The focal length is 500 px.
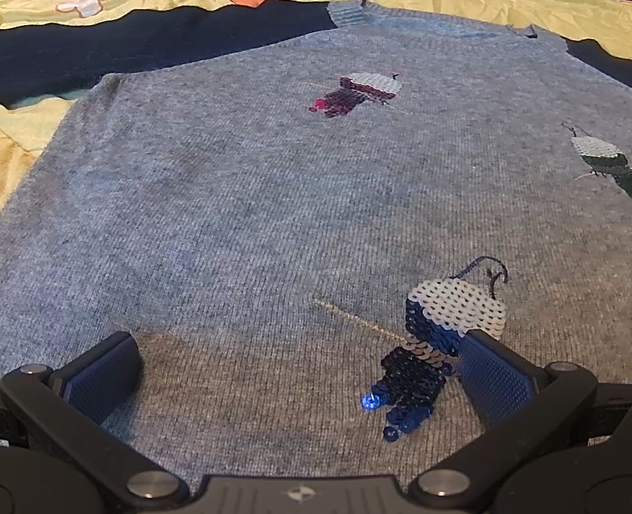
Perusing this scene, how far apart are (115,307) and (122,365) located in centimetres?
3.4

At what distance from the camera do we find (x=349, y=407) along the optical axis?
0.436 ft

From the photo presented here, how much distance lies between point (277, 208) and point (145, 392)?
88mm

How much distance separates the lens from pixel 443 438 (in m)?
0.127

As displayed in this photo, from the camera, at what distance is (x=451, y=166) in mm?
216

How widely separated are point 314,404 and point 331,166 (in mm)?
111

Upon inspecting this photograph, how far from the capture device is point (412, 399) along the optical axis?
0.135 metres

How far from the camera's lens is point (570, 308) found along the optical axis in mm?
159

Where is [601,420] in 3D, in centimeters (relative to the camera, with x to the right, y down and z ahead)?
(5.8, 3.4, 8.4)

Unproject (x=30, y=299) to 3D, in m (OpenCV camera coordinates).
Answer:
(-0.098, 0.016, 0.151)

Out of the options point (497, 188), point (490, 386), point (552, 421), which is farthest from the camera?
point (497, 188)

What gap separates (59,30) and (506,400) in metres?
0.383

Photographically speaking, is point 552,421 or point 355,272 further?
point 355,272

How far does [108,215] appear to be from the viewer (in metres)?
0.180

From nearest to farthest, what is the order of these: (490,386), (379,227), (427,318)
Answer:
(490,386) < (427,318) < (379,227)

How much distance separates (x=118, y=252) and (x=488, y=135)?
18.4 cm

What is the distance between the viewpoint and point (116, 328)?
0.148 meters

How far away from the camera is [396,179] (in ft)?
0.673

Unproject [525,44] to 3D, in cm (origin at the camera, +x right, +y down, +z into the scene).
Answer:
(16.7, -16.4, 34.2)

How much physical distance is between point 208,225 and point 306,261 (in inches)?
1.57

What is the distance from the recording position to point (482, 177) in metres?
0.211

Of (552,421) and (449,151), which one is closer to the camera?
(552,421)

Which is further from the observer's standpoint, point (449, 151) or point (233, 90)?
point (233, 90)
